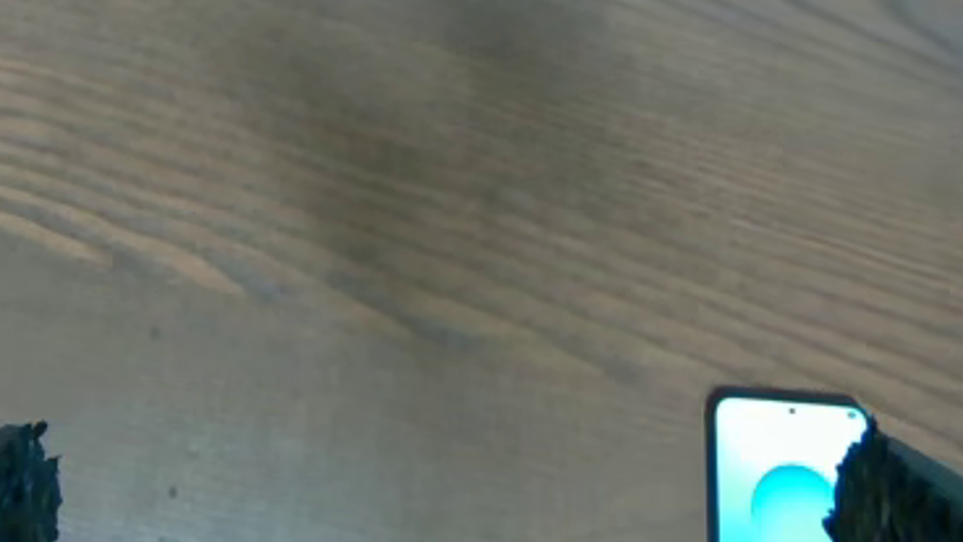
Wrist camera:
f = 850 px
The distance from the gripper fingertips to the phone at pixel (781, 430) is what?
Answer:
Around 32.6cm, I'd say.
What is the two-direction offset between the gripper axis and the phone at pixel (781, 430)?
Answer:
The gripper should go 14.5cm to the right and 19.3cm down.
